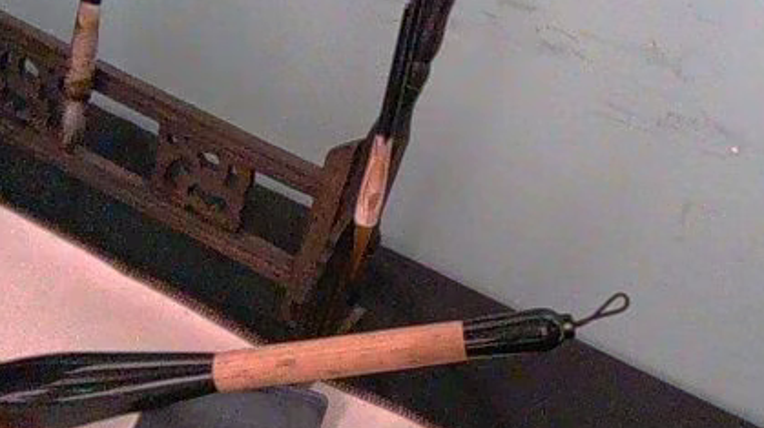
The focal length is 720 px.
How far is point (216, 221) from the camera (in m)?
0.324
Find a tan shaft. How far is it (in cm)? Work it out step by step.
Location: (329, 359)
Endpoints: (214, 374), (462, 340)
Span in pixels = √((462 − 214)² + (374 − 340)²) = 250 px
Actual span ≈ 8.0 cm
Depth = focal length × actual span ÷ span in pixels = 720 × 8.0 ÷ 250 = 23.0 cm
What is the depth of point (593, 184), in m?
0.440
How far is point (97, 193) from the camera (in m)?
0.401
